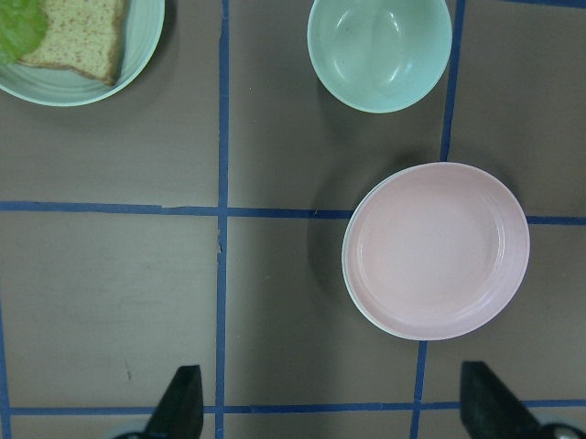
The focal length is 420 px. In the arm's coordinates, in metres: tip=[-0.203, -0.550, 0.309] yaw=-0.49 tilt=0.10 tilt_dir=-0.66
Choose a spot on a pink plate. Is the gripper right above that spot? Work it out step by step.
Pink plate: at (436, 247)
Going straight down, the gripper lands at: (281, 236)
Offset right in the picture ≈ 0.177 m
Offset up in the picture ≈ -0.018 m
Picture right, in the arm's axes = (cos(yaw), sin(yaw)) = (cos(-0.49), sin(-0.49)) = (0.882, -0.471)
Picture up, in the arm's axes = (-sin(yaw), cos(yaw)) = (0.471, 0.882)
Move = offset right · picture right + offset up · picture up = 0.177 · (0.882, -0.471) + (-0.018) · (0.471, 0.882) = (0.148, -0.099) m
Target = tip + move = (-0.203, -0.550) + (0.148, -0.099) = (-0.055, -0.649) m
Distance to move = √(0.148² + (-0.099)²) = 0.178 m
Lined up (within 0.02 m)? 0.178 ≥ 0.02, so no
